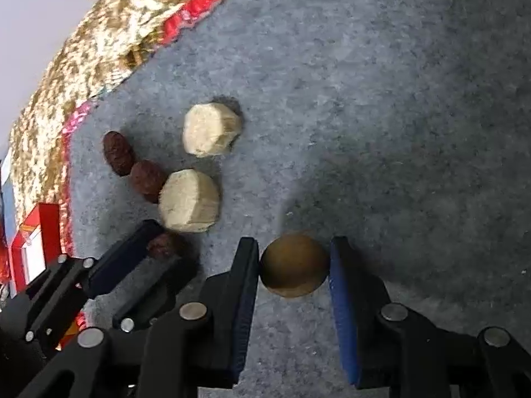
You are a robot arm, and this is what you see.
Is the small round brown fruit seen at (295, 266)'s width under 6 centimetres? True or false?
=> true
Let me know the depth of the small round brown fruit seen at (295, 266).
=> The small round brown fruit seen at (295, 266) is at a depth of 12 centimetres.
